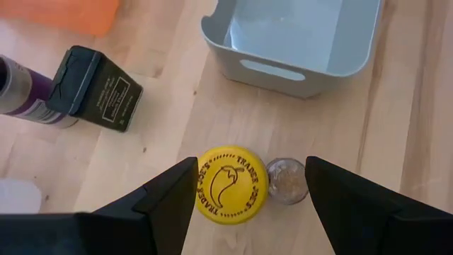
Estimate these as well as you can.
Pick the item nearer the photo's right edge: the yellow-lidded jar at 230,185 or the purple-labelled jar at 25,96?
A) the purple-labelled jar
B) the yellow-lidded jar

B

Which direction, as seen by the camera, would carry the yellow-lidded jar at 230,185 toward the purple-labelled jar at 25,96 rather than away from it: left or right?
A) right
B) left

B

If the dark rectangular tin at 98,88 were pushed sideways toward the image's middle, would it go right or left?
A) left
B) right

B

